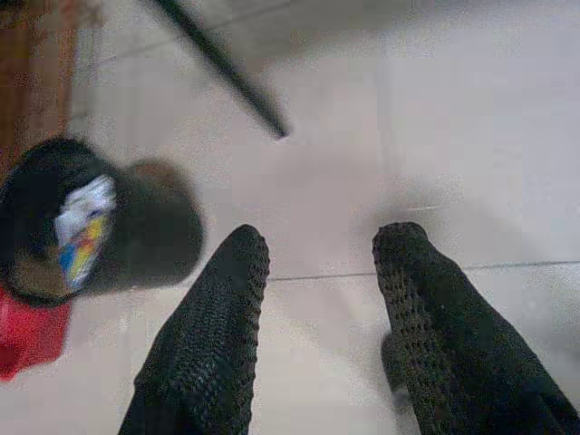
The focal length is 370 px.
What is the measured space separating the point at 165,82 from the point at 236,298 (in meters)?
0.867

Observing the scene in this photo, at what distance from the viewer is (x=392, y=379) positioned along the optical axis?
56.2cm

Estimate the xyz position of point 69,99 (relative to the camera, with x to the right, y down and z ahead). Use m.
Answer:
(-0.545, -0.284, 0.892)

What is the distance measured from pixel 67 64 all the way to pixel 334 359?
91.0cm

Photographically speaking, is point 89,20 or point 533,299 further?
point 89,20

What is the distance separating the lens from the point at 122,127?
2.852 ft

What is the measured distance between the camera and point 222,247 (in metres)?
0.089

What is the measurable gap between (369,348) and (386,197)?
0.811ft

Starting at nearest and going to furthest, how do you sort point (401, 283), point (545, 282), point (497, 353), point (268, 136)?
point (497, 353)
point (401, 283)
point (545, 282)
point (268, 136)

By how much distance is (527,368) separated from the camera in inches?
2.27

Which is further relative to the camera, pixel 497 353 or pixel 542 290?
pixel 542 290

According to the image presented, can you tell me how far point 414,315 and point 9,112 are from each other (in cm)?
103.4

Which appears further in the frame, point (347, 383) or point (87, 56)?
point (87, 56)

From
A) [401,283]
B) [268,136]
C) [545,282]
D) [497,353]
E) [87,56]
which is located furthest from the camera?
[87,56]

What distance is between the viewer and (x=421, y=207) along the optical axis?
599mm

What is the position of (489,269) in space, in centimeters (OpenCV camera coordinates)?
(29.3, 8.0, 55.0)

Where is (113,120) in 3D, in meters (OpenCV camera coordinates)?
(-0.430, -0.230, 0.880)

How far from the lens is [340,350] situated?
60.5 centimetres

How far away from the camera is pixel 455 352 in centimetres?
6.2

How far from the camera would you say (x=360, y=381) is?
588mm

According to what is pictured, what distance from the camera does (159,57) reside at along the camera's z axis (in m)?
0.842

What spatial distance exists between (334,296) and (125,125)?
638 mm
